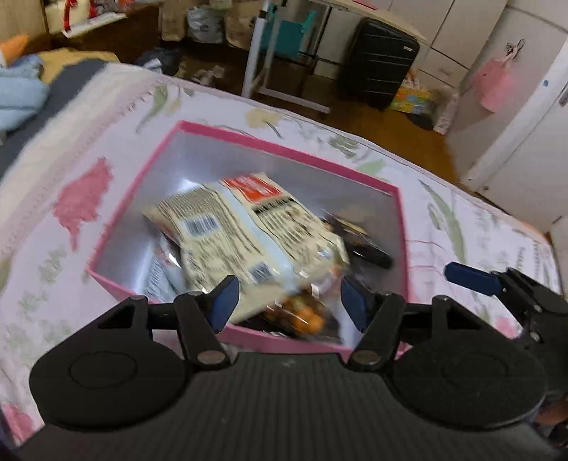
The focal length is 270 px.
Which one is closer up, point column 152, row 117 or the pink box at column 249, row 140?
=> The pink box at column 249, row 140.
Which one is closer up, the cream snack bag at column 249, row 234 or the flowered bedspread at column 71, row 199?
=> The cream snack bag.
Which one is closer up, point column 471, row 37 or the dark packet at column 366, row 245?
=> The dark packet at column 366, row 245.
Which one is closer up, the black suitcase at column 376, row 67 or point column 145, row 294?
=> Point column 145, row 294.
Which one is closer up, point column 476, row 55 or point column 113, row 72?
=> Point column 113, row 72.
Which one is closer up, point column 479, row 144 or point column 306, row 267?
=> Point column 306, row 267.
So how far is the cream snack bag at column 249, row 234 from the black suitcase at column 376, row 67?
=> 57.4 inches.
